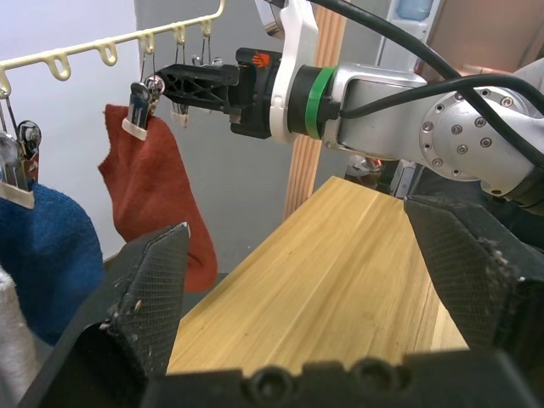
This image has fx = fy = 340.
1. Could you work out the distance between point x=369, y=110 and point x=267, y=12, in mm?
They're about 95 mm apart.
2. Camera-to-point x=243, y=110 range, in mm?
It's roughly 221 mm from the lens.
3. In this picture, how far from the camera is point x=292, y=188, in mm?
About 541 mm.
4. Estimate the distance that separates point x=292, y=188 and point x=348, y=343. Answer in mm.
About 272 mm, straight-line.
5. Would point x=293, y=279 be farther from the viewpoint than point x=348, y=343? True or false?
true
